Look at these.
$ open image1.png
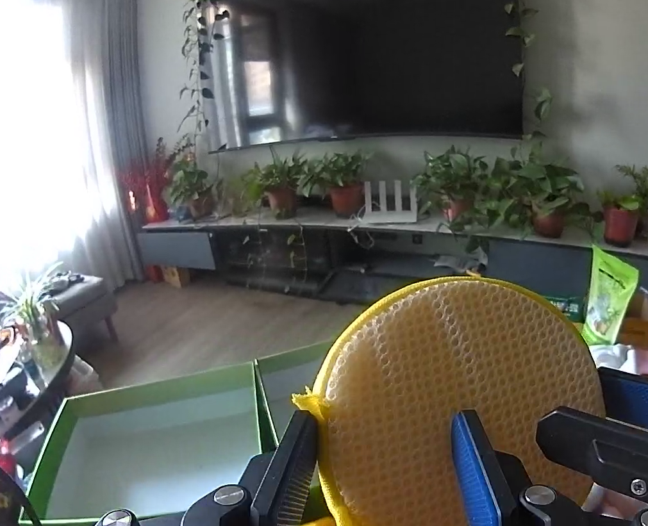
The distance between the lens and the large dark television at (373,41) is 1.49 m.
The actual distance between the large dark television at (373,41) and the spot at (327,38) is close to 0.23 m.
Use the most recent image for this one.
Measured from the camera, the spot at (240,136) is 2.03 m away.
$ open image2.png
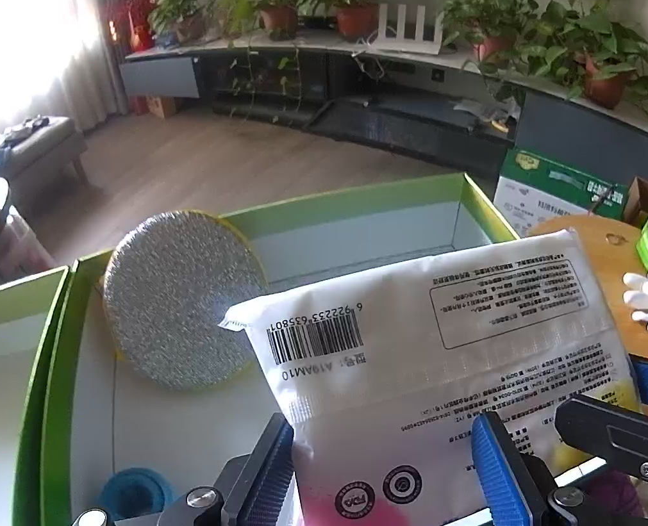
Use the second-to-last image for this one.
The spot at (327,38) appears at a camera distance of 1.59 m.
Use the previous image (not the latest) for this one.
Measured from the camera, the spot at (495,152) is 1.44 m away.
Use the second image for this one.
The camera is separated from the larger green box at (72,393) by 0.18 m.
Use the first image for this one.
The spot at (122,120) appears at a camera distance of 2.33 m.
